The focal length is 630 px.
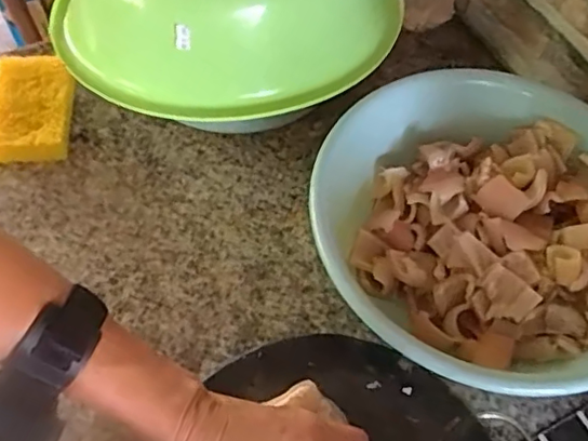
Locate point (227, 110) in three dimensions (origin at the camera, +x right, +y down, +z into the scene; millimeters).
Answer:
(-57, -96, 548)

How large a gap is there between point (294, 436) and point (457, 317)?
0.20 metres

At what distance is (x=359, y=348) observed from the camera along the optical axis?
1.606 ft

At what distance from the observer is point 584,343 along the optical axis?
1.616 feet

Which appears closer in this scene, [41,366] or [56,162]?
[41,366]

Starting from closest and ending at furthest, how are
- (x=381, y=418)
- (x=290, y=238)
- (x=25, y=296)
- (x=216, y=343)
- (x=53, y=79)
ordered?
(x=25, y=296)
(x=381, y=418)
(x=216, y=343)
(x=290, y=238)
(x=53, y=79)

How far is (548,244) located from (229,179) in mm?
301

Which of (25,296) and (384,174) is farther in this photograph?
(384,174)

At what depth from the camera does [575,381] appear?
41.8 centimetres

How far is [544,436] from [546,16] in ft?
1.31

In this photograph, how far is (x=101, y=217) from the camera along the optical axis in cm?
59.1

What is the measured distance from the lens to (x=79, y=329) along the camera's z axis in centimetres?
36.0

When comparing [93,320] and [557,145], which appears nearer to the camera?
[93,320]

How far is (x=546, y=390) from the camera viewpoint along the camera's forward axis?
42.0 centimetres

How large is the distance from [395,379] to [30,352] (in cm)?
25.5

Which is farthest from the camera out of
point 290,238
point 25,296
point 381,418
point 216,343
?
point 290,238

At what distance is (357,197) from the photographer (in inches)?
24.12

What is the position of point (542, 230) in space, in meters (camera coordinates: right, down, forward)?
(0.210, 0.009, 0.520)

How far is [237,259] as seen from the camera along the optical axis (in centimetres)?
57.6

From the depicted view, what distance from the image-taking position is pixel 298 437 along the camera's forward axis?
1.254 feet

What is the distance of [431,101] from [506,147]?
3.25 inches

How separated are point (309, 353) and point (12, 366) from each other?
0.21 m

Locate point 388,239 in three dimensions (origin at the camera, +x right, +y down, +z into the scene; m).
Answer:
(0.085, 0.017, 0.558)
